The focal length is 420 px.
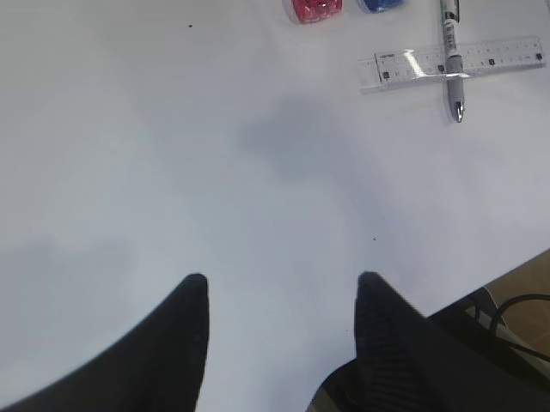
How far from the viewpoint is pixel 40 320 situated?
297 mm

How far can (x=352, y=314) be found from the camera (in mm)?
317

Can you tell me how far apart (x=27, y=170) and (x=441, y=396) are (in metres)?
0.33

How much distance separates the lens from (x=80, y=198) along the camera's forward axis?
31.4 cm

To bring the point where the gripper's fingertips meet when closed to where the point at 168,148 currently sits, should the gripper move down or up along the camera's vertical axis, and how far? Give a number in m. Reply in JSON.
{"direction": "up", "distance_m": 0.066}

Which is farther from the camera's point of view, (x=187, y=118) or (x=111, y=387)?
(x=187, y=118)

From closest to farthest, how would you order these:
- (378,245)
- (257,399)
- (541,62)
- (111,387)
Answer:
(111,387), (257,399), (378,245), (541,62)

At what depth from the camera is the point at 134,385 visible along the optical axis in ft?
0.22

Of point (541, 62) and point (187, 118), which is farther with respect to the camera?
point (541, 62)

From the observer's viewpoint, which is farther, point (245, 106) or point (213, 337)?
point (245, 106)

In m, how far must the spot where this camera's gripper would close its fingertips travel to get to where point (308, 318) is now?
0.20

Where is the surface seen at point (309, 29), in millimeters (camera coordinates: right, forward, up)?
(29, 354, 136)

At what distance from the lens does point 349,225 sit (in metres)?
0.33

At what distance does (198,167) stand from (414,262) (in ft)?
0.60

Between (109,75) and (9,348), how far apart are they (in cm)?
21.0

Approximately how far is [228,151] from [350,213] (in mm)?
107

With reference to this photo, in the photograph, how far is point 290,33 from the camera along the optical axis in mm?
352

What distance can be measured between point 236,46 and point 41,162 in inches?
6.86

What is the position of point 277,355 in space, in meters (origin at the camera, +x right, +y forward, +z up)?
(0.001, 0.307, -0.119)

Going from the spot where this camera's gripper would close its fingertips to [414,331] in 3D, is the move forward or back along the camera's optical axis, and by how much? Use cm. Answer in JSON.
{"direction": "back", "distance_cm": 3.4}

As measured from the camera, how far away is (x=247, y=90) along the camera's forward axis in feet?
1.12

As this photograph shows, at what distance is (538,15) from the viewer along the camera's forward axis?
1.235 ft

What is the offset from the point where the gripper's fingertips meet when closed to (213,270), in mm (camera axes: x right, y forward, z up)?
(-48, 193, -27)

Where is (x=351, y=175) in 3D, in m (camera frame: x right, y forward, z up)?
(0.061, 0.335, 0.013)

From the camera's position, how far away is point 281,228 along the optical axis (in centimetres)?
32.3

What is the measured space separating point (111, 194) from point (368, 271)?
20.2 centimetres

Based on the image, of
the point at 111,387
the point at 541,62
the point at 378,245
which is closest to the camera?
the point at 111,387
